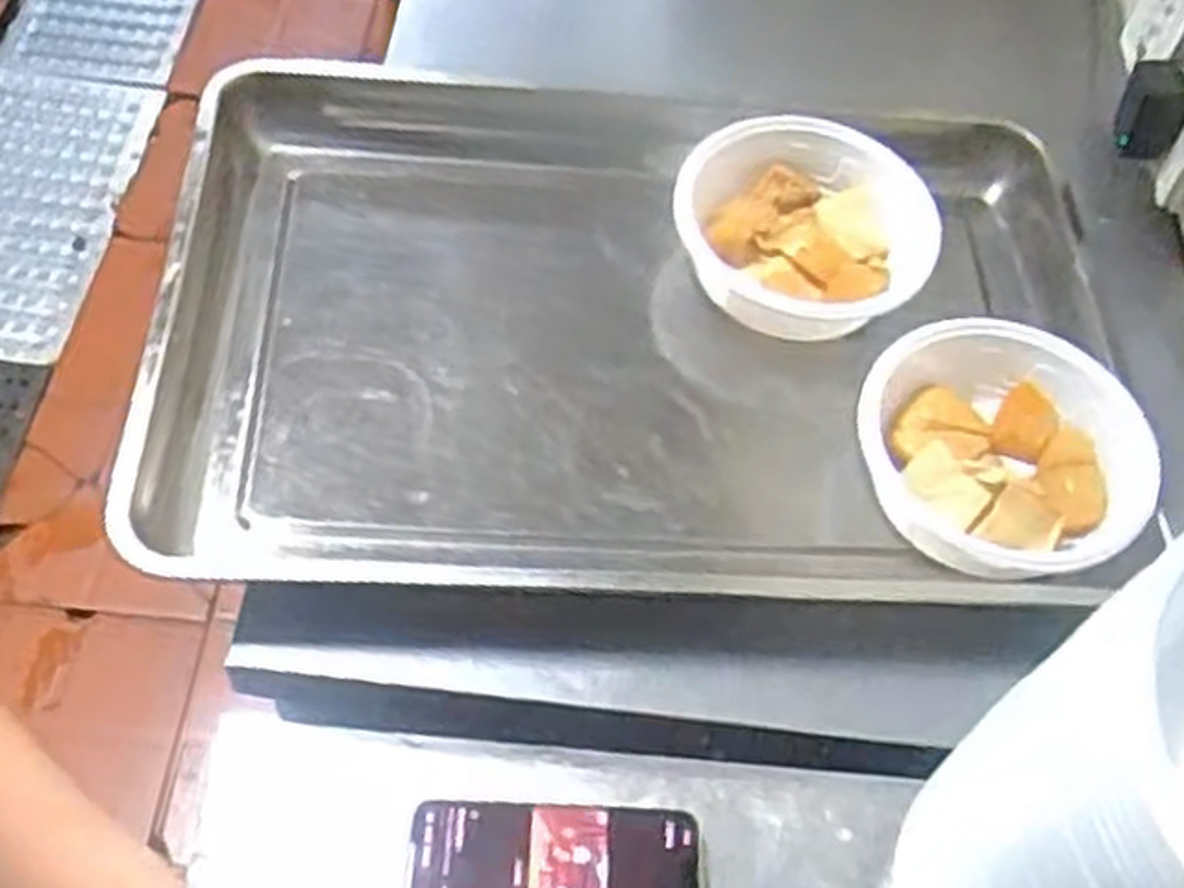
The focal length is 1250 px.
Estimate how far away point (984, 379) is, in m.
0.717
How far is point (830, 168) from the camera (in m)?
0.789
